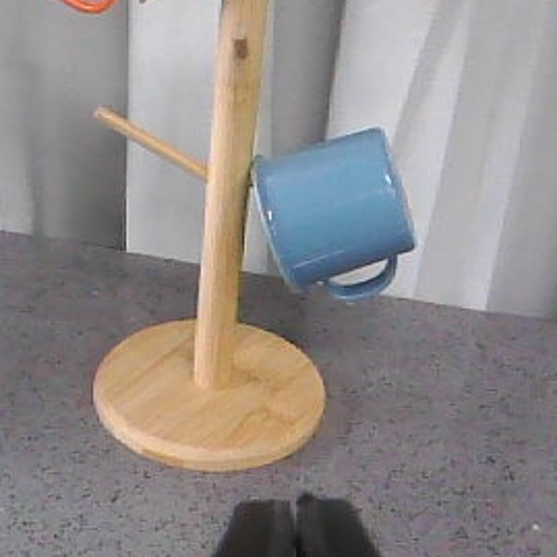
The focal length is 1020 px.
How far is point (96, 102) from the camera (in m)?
0.705
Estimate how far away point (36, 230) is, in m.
0.744
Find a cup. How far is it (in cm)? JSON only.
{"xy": [334, 216], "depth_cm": 49.2}
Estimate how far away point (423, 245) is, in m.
0.684
